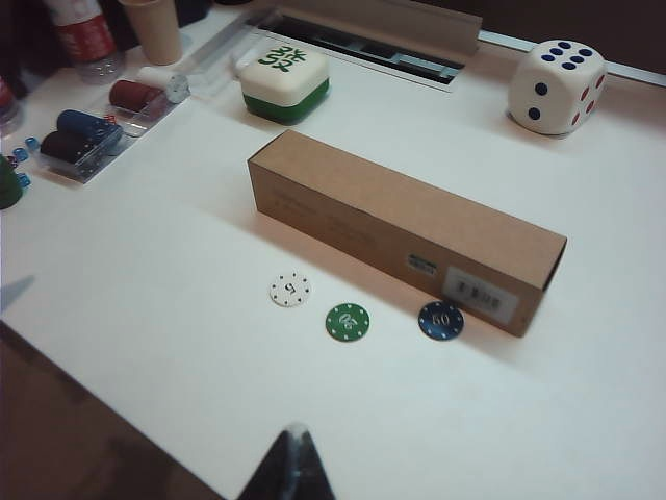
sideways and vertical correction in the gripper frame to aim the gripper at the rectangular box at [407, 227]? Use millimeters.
right: 60 mm, then down: 111 mm

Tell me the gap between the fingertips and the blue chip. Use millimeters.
332 mm

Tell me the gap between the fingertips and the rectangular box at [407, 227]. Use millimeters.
314 mm

